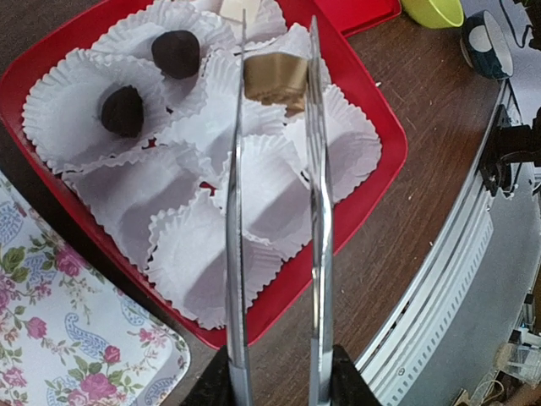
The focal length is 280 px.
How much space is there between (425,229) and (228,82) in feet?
0.821

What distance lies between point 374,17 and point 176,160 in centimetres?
25.7

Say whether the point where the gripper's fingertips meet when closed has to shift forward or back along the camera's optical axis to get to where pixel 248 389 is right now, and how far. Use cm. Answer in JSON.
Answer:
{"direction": "back", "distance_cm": 2.5}

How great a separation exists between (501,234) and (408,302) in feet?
0.944

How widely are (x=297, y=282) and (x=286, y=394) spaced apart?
13.3cm

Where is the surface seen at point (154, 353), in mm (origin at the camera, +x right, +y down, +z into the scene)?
(-83, 95, 163)

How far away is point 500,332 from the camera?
0.443 m

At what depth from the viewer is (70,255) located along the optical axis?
5.49 inches

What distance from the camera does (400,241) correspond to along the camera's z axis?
0.266m

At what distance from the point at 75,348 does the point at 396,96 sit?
0.349 meters

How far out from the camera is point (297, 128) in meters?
0.185

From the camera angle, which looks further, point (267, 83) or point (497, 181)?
point (497, 181)

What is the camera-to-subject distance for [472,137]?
0.341 metres

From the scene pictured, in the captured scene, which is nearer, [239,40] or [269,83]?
[269,83]

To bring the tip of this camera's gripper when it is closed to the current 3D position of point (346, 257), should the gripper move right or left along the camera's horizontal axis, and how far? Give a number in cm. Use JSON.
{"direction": "right", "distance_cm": 5.7}

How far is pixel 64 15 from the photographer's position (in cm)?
12.5

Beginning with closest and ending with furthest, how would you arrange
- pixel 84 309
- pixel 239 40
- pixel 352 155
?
pixel 84 309 < pixel 239 40 < pixel 352 155

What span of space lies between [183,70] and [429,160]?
267 mm

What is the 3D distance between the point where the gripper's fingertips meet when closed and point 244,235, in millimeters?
88

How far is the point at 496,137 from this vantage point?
36.5 cm

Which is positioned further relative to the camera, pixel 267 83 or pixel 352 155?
pixel 352 155

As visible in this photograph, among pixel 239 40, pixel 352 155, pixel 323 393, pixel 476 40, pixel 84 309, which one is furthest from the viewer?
pixel 476 40

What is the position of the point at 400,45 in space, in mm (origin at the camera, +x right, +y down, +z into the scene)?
(139, -189, 265)

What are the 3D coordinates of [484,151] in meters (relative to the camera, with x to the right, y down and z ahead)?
(0.319, -0.093, 0.354)

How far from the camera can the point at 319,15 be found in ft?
0.499

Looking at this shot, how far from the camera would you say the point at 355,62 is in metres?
0.162

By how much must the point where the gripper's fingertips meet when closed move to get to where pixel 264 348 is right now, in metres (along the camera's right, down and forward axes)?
(-0.012, 0.053, 0.110)
